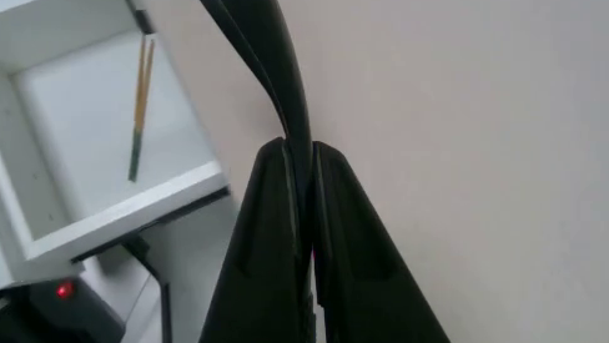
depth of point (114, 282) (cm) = 70.5
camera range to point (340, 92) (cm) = 24.5
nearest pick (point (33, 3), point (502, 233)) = point (502, 233)
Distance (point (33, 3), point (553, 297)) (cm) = 62.1
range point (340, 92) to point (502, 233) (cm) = 12.8
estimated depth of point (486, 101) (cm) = 27.1
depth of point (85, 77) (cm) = 59.2
